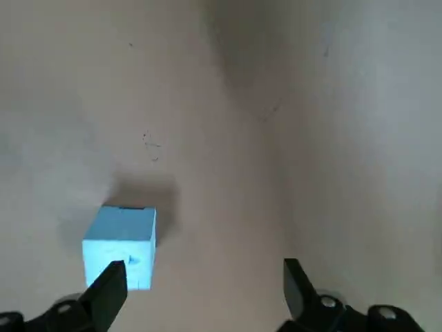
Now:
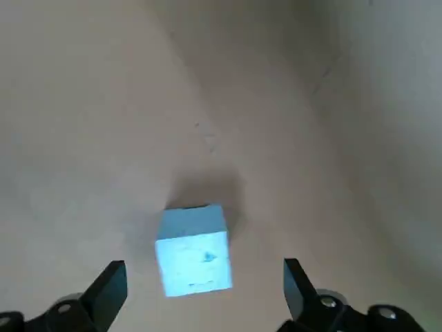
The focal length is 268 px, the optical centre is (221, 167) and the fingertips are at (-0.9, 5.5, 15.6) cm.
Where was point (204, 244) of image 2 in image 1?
[129, 249]
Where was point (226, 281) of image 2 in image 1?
[146, 283]
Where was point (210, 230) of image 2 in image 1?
[137, 237]
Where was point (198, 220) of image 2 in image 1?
[130, 223]
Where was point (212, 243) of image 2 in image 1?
[137, 249]
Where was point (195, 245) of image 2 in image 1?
[120, 249]
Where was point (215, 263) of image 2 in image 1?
[138, 267]
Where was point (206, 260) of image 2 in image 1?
[130, 262]
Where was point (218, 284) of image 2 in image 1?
[138, 285]
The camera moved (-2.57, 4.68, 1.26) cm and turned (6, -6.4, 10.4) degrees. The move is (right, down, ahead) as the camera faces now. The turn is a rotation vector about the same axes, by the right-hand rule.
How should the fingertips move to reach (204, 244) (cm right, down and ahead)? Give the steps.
Same point in image 1: (129, 249)
Lens distortion: small
Corrected for the turn = (129, 249) rotated by (-6, 6.4, -10.4) degrees = (177, 291)
Disparity in y = 291 - 244 = 47 px
Pixels from centre = 291 - 167 = 124 px
Depth = (focal length * move down - pixels from centre * move ahead) / disparity = (268 * 4.68 - 124 * 1.26) / 47 = (1254.24 - 156.24) / 47 = 1098 / 47 = 23.4 cm
Right of the camera = (x - centre x) * depth / focal length = (204 - 221) * 23.4 / 268 = -1.5 cm
Down from the camera = (y - centre y) * depth / focal length = (244 - 167) * 23.4 / 268 = 6.7 cm
Offset = (right, down, depth) - fingertips = (-1.5, 6.7, 23.4) - (-0.9, 5.5, 15.6) = (-0.6, 1.2, 7.8) cm
Between the fingers? no
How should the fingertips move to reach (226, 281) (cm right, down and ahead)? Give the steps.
Same point in image 1: (146, 283)
Lens distortion: small
Corrected for the turn = (146, 283) rotated by (-6, 6.4, -10.4) degrees = (199, 325)
Disparity in y = 325 - 281 = 44 px
Pixels from centre = 325 - 167 = 158 px
Depth = (focal length * move down - pixels from centre * move ahead) / disparity = (268 * 4.68 - 158 * 1.26) / 44 = (1254.24 - 199.08) / 44 = 1055.16 / 44 = 24.0 cm
Right of the camera = (x - centre x) * depth / focal length = (226 - 221) * 24.0 / 268 = 0.4 cm
Down from the camera = (y - centre y) * depth / focal length = (281 - 167) * 24.0 / 268 = 10.2 cm
Offset = (right, down, depth) - fingertips = (0.4, 10.2, 24.0) - (-0.9, 5.5, 15.6) = (1.3, 4.7, 8.4) cm
Between the fingers? no
